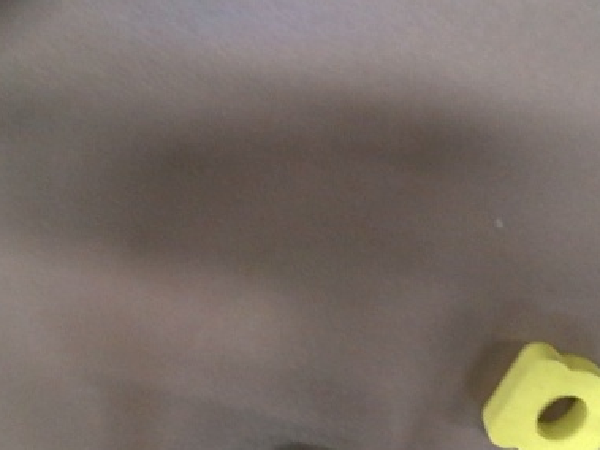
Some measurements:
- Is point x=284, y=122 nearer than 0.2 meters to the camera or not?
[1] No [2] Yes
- [2]
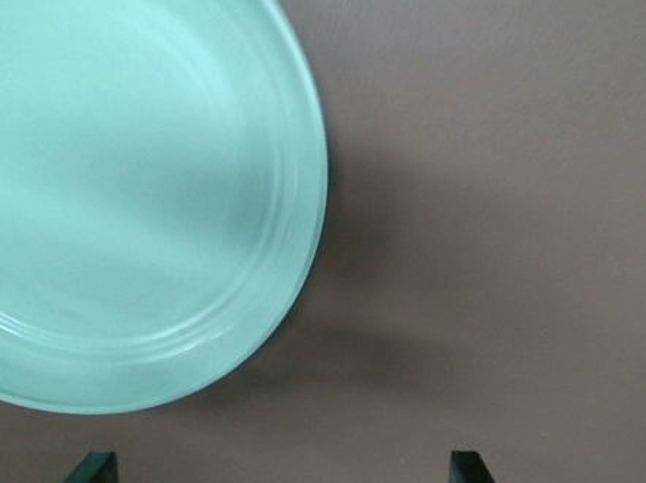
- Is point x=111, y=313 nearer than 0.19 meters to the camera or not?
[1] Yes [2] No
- [2]
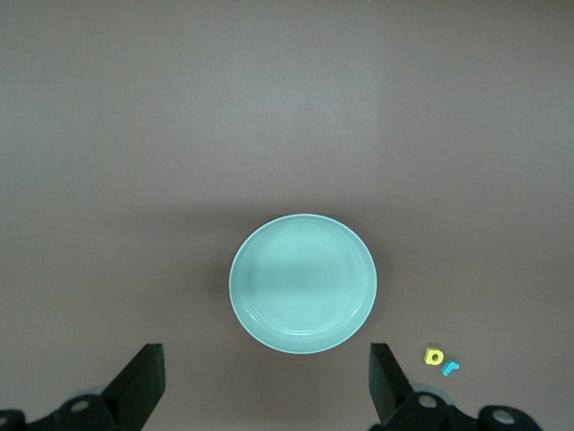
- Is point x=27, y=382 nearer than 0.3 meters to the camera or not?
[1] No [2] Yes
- [1]
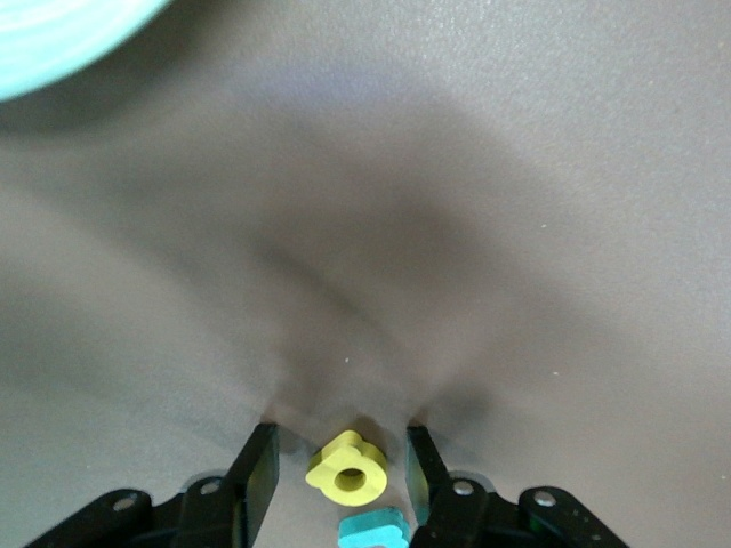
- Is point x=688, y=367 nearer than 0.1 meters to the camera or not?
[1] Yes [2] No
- [2]
